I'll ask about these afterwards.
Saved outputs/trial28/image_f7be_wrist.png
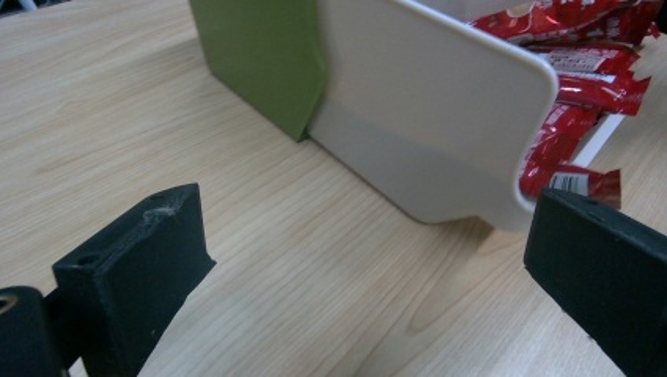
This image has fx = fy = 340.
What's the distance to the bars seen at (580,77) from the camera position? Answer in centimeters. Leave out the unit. 15.1
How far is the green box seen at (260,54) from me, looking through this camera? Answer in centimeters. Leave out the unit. 20.8
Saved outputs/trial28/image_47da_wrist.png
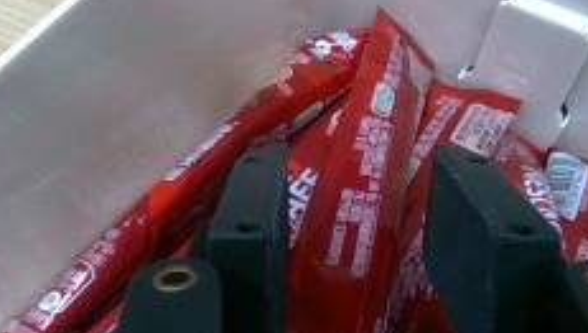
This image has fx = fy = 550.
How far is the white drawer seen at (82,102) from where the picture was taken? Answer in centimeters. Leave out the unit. 10.5
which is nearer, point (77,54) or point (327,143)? point (77,54)
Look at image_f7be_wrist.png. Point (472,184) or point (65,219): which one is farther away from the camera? point (65,219)
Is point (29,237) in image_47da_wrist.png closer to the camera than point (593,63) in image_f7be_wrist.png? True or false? true
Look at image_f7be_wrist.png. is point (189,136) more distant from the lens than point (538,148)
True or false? true
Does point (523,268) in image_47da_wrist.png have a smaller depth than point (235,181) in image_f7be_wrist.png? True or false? true
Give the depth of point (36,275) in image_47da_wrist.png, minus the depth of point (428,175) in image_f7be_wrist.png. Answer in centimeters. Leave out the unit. -5.5
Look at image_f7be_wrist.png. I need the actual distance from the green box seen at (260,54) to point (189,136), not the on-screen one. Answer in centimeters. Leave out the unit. 8.0
